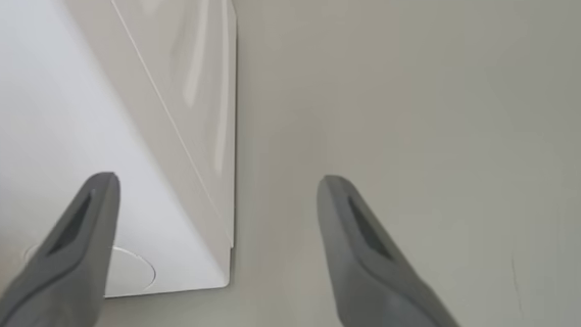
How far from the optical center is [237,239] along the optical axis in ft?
1.646

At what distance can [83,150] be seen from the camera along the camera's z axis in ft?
0.946

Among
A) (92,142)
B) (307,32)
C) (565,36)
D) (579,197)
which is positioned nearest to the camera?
(92,142)

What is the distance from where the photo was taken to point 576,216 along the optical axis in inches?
18.14

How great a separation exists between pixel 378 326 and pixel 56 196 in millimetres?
298

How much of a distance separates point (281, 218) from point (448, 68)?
0.831 feet

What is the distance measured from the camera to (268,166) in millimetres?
550

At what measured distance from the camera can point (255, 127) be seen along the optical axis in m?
0.586

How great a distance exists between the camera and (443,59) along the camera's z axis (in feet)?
1.947

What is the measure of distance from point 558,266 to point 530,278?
2.4 cm

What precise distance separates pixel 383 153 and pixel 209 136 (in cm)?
18.5

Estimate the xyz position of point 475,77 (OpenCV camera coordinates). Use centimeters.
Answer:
(19.7, -9.4, 56.9)

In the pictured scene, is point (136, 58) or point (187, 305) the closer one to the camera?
point (136, 58)

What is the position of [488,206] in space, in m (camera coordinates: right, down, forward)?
(0.172, 0.036, 0.480)

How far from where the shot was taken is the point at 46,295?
69 millimetres

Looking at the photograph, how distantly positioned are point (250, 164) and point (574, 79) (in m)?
0.337

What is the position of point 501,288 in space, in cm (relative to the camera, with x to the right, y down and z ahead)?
(16.4, 9.7, 43.8)

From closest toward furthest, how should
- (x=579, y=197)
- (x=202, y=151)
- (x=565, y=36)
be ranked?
(x=202, y=151) → (x=579, y=197) → (x=565, y=36)

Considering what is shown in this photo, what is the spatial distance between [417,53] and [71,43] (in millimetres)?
463

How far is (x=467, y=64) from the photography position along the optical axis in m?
0.580

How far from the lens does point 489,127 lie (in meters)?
0.529

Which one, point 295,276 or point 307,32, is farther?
point 307,32

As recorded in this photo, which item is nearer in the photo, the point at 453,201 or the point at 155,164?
the point at 155,164
